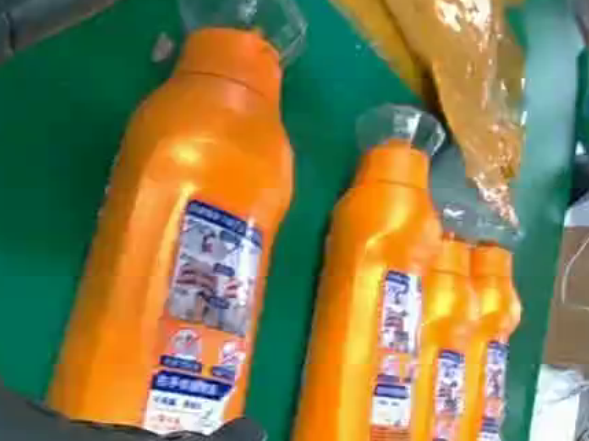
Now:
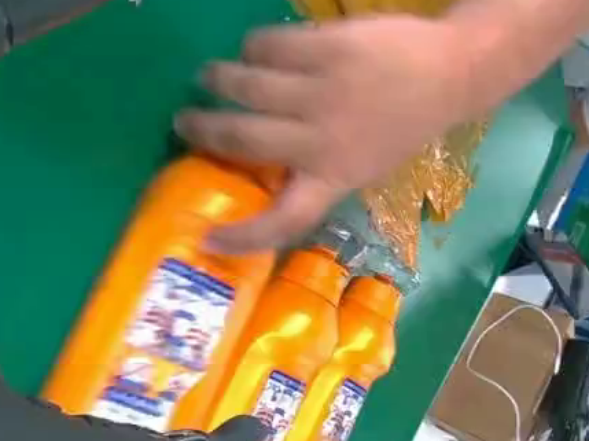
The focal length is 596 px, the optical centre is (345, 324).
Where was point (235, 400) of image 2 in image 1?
[421, 385]
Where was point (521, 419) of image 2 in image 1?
out of view
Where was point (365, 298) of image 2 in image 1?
[482, 265]
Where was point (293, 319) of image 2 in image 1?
[441, 300]
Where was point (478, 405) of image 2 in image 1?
[587, 335]
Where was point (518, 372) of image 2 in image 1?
out of view
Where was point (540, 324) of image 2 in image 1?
out of view
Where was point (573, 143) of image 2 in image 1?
out of view
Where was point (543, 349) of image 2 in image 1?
out of view
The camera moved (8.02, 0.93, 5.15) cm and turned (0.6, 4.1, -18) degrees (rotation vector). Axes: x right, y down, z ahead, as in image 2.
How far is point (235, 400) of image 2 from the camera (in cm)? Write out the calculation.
Same point in image 1: (421, 385)
Lens distortion: small
With the camera's turn undone = (421, 385) rotated by (-0.6, -4.1, 18) degrees = (355, 405)
Shift in x = 355 - 235 = 120 px
Pixels from centre = 355 - 345 = 10 px
Depth = (focal length * move right - pixels from centre * move ahead) / shift = (596 * 8.02 - 10 * 5.15) / 120 = (4779.92 - 51.5) / 120 = 4728.42 / 120 = 39.4 cm
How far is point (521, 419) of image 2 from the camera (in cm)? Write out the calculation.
Same point in image 1: out of view, so can't triangulate
Depth: about 80.0 cm
